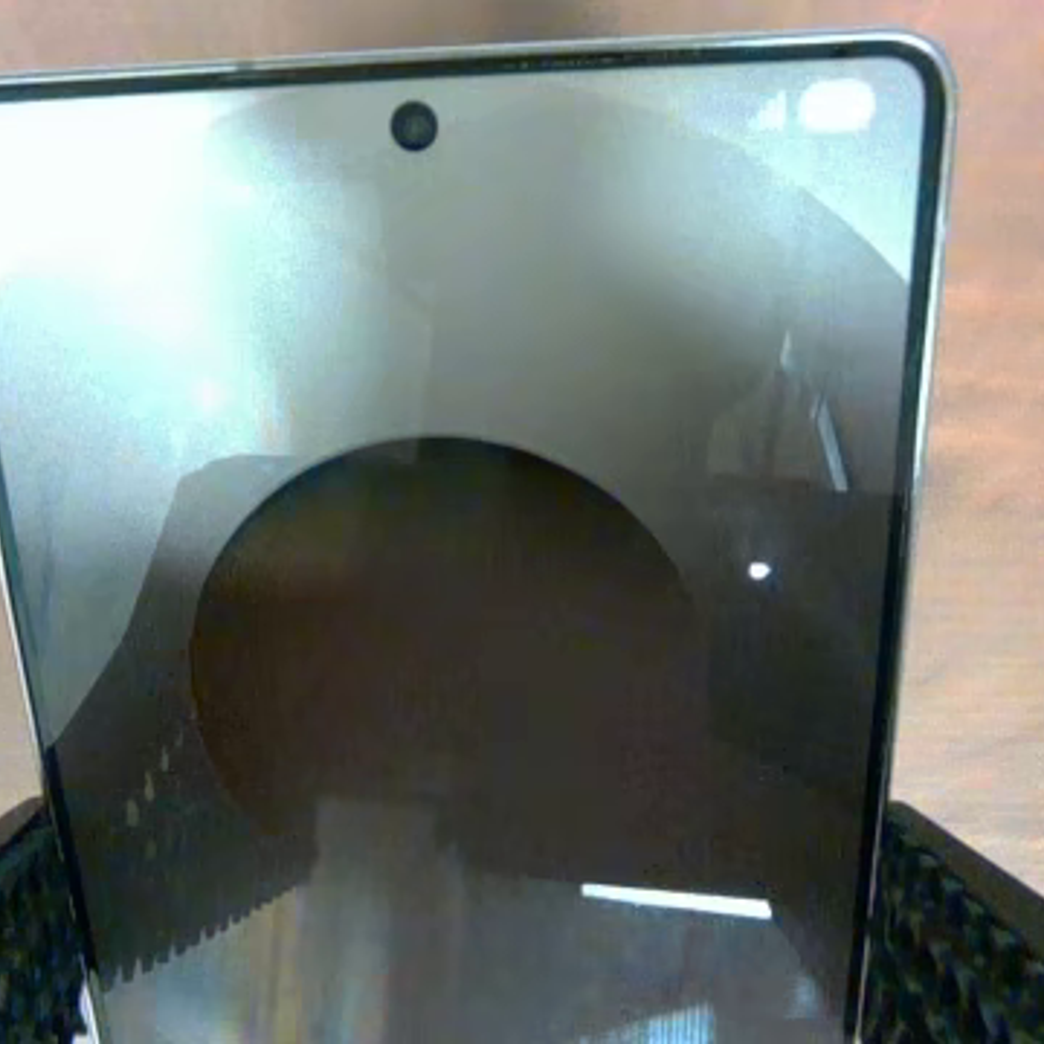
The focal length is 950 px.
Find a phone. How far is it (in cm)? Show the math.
Position in the image: (445, 323)
Edges: (1, 555), (908, 536)
Size in pixels = √((908 − 1)² + (555 − 536)²) = 907 px
True size ≈ 7.5 cm
Depth = focal length × true size ÷ size in pixels = 950 × 7.5 ÷ 907 = 7.9 cm
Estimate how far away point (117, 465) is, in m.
0.078
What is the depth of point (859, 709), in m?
0.078
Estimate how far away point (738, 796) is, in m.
0.081
